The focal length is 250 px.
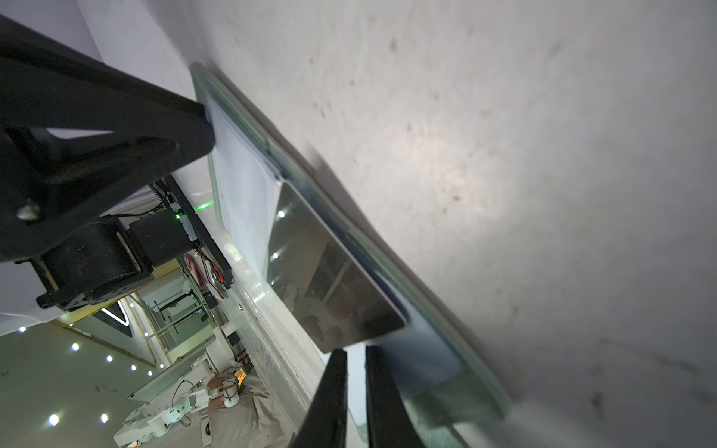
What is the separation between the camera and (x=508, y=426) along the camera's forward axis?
0.067m

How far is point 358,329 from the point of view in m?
0.096

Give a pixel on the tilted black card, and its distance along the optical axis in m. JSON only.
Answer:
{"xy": [329, 272], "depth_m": 0.094}

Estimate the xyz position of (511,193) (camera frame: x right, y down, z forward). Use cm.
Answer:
(2.6, -0.4, 4.2)

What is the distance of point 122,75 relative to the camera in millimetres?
88

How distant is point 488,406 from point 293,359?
227 millimetres

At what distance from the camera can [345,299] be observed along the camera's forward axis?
94 mm

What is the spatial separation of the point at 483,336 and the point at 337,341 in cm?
7.0

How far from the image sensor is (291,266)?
0.115 m

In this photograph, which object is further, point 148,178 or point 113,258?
point 113,258

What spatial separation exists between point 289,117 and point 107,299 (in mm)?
361

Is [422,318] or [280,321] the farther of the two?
[280,321]

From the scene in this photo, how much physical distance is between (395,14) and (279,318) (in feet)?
0.715

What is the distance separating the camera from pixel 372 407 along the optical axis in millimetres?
67

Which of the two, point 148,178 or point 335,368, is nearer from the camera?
point 335,368

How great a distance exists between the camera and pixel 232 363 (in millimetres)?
902

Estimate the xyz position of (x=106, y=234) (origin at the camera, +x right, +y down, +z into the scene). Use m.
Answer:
(-0.271, 0.016, 0.275)

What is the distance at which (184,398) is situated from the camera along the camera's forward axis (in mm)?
810
